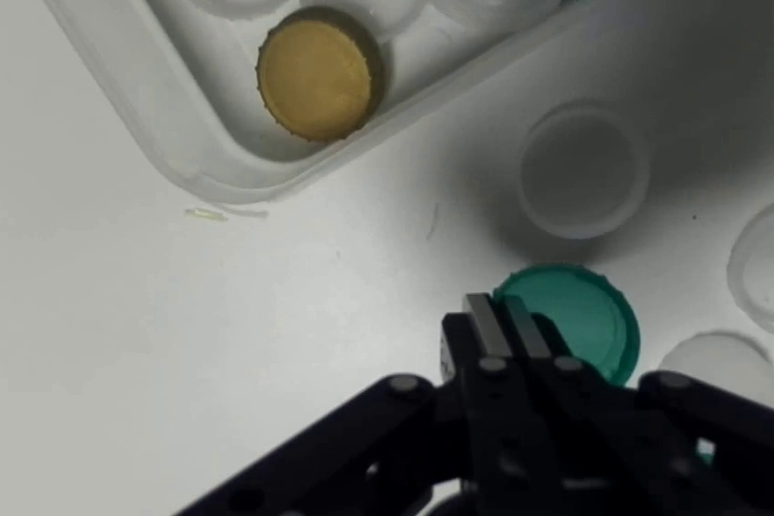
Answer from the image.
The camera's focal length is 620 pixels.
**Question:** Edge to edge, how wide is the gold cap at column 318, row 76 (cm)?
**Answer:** 3.9cm.

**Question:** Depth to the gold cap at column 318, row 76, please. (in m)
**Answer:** 0.186m.

